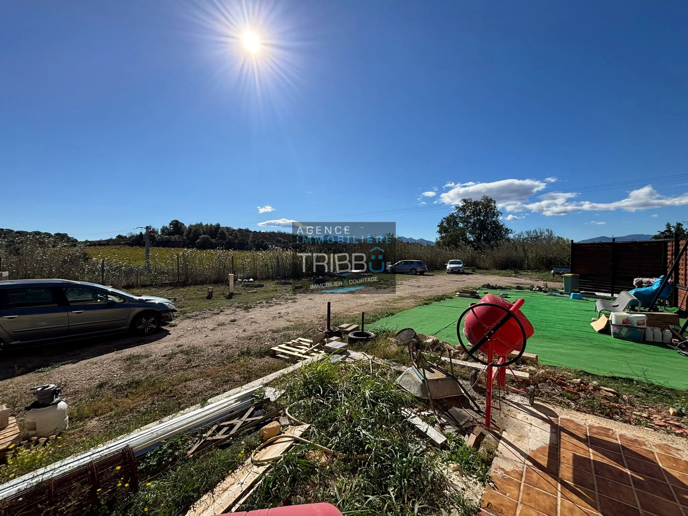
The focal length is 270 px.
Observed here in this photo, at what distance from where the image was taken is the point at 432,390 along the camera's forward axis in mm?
3178

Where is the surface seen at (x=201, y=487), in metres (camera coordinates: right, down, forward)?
(-1.09, 1.75, 2.04)

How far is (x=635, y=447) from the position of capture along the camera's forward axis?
8.02 feet

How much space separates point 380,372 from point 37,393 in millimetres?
3685

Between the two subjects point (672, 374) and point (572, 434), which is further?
point (672, 374)

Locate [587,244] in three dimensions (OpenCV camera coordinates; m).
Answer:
(11.02, -0.60, 12.10)

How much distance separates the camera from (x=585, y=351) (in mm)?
4938

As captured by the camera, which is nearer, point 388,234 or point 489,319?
point 489,319

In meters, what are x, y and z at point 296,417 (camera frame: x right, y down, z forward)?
(-0.51, 1.70, 2.85)

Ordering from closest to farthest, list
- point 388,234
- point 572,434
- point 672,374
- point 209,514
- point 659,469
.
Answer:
point 209,514 → point 659,469 → point 572,434 → point 672,374 → point 388,234

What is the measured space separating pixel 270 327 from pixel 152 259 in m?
18.1

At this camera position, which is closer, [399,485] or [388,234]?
[399,485]

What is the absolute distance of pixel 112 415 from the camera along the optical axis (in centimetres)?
325

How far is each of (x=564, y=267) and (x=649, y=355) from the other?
16440 millimetres

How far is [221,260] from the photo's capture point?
50.9 ft

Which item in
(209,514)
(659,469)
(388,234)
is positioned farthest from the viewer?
(388,234)

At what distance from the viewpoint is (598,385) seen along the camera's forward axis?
3.64 m

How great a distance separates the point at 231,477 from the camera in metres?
2.13

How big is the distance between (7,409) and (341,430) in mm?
3580

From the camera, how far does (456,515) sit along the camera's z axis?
1818 millimetres

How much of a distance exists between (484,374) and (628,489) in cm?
205

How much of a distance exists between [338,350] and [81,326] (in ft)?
17.8

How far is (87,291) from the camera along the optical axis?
5.75 m
